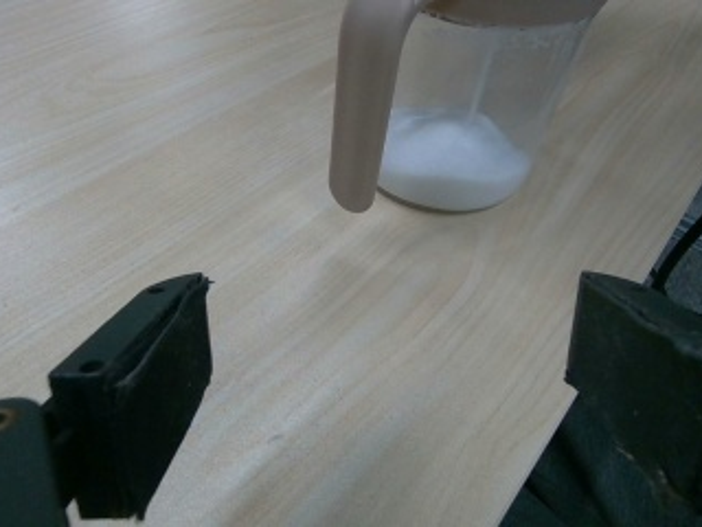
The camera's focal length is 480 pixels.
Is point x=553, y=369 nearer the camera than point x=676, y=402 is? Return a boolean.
False
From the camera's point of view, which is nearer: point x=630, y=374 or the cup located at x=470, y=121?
Point x=630, y=374
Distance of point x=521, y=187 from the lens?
Approx. 207 mm
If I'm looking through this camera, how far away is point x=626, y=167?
Approx. 220 mm
